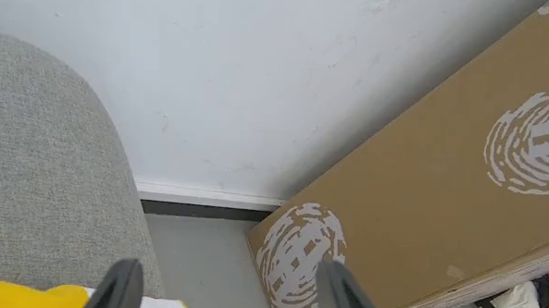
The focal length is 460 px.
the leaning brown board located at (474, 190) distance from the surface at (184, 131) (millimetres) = 383
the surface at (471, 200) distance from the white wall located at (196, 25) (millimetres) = 385
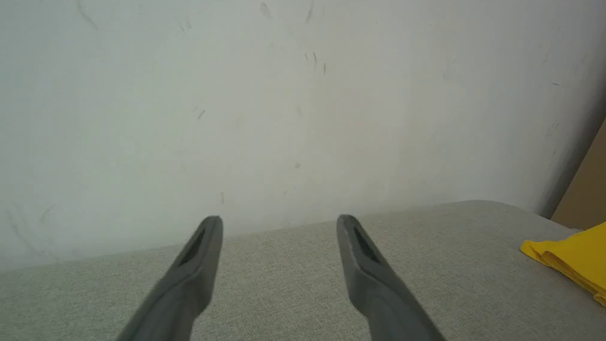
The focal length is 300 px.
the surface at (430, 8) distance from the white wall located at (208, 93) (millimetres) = 383
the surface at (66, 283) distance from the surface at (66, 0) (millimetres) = 284
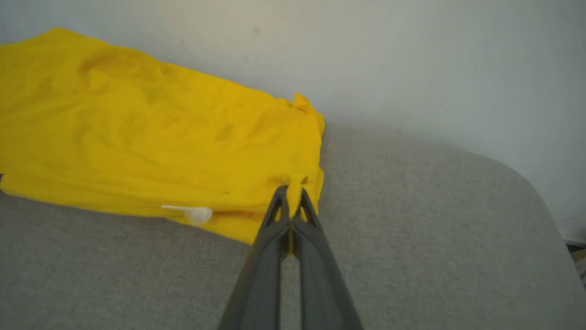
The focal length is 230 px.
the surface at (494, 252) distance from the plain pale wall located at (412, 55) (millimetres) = 263
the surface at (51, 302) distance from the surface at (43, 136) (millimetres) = 151
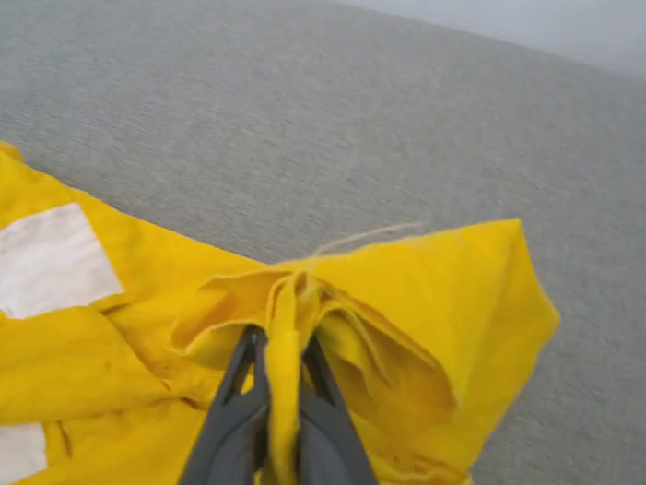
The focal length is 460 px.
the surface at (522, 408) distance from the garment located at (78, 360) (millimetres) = 231
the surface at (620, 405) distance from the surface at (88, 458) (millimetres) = 278
